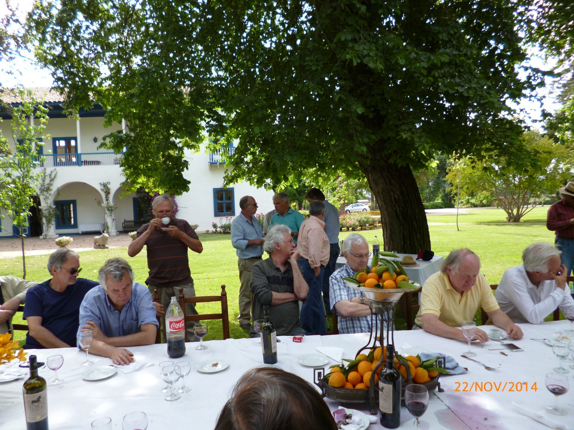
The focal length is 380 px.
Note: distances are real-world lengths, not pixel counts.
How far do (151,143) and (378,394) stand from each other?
18.0 ft

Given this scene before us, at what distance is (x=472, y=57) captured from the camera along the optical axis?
16.1 ft

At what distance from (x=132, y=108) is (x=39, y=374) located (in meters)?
4.27

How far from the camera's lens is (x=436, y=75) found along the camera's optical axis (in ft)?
14.9

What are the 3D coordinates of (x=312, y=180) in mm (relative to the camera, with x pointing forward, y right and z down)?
(9859, 651, -882)

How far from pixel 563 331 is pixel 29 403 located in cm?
355

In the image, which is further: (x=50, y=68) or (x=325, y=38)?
(x=50, y=68)

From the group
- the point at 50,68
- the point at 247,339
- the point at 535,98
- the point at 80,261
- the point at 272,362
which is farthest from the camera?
the point at 80,261

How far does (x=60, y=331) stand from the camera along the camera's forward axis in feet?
11.5

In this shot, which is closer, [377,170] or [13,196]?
[377,170]

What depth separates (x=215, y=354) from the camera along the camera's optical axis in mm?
2785

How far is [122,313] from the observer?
10.5ft

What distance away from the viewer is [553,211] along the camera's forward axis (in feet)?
20.5

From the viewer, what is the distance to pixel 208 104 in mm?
5520

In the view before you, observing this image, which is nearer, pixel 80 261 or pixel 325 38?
pixel 325 38

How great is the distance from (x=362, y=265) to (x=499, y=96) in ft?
10.1

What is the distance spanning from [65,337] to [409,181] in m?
5.39

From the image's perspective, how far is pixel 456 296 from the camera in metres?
3.32

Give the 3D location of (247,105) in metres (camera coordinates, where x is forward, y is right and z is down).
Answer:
(5.25, -0.54, -1.50)

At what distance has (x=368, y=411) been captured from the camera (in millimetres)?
1959

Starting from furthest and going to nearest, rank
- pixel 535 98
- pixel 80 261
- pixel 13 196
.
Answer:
pixel 80 261, pixel 13 196, pixel 535 98

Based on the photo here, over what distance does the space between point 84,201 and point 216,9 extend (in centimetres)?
1964

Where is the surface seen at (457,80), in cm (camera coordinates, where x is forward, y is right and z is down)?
(455, 202, -160)
